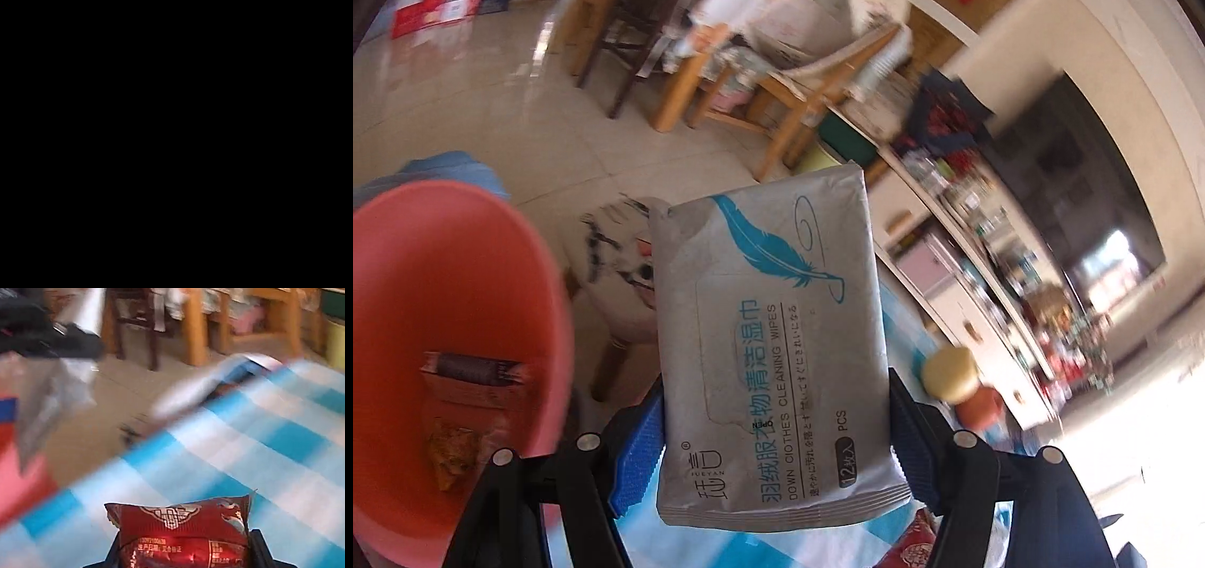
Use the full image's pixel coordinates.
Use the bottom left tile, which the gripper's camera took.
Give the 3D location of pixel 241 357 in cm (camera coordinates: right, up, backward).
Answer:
(9.4, 9.8, -40.0)

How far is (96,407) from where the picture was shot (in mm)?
1321

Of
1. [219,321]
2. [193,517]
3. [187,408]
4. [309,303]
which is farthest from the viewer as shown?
[219,321]

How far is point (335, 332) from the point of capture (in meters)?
1.305

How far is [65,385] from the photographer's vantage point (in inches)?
5.83

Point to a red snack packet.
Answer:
(181,545)

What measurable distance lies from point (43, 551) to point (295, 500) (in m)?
0.211

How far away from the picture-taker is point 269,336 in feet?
5.619

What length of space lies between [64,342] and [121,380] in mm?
1372

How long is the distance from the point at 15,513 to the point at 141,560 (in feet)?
0.742

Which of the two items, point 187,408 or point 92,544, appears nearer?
point 92,544

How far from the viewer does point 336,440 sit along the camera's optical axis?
0.285 metres

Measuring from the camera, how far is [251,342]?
170.0 cm

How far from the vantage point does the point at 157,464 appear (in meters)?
0.281

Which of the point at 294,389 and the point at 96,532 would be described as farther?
the point at 294,389

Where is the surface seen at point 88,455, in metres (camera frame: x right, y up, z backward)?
(-0.299, -0.093, -1.048)

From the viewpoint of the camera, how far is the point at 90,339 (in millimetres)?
162

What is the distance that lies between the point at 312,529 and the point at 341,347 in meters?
1.413
